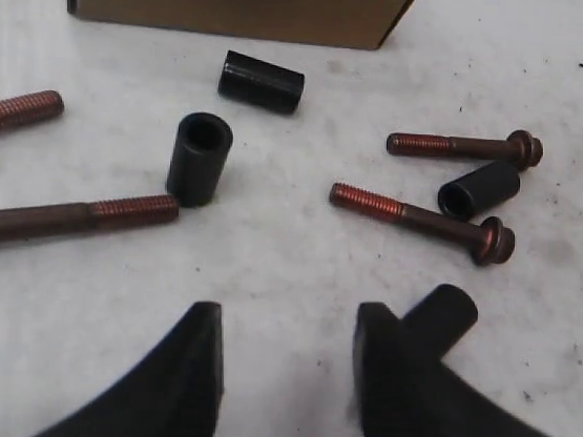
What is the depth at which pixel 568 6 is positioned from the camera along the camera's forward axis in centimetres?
36.0

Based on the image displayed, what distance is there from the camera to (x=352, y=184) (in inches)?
8.45

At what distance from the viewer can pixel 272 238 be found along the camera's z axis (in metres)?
0.189

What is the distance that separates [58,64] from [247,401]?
143mm

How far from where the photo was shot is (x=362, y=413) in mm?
111

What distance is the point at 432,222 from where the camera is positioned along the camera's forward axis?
0.672ft

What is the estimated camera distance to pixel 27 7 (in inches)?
8.13

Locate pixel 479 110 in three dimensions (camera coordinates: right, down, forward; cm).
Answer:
(9.6, -5.5, 26.7)

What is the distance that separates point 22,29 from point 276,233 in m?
0.127

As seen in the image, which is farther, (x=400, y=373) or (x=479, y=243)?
(x=479, y=243)

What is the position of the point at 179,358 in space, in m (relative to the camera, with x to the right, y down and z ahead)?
(-0.019, 0.024, 0.089)

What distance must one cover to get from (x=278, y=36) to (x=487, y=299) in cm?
14.8

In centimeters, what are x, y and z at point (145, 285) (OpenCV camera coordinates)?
(-4.6, 2.1, 16.5)

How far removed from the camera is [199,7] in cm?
21.8

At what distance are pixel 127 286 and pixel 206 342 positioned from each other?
7.1 centimetres

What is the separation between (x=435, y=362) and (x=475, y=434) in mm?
21

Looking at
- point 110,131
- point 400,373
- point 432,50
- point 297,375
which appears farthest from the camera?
point 432,50

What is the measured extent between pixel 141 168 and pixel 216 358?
3.77 inches

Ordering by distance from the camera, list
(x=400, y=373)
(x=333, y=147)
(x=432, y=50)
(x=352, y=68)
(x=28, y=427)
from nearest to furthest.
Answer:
1. (x=400, y=373)
2. (x=28, y=427)
3. (x=333, y=147)
4. (x=352, y=68)
5. (x=432, y=50)

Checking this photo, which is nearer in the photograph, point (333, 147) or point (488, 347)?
point (488, 347)

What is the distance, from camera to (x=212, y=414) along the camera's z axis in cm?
11.1

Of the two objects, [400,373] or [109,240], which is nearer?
[400,373]

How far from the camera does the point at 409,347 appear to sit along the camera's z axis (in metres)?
0.096
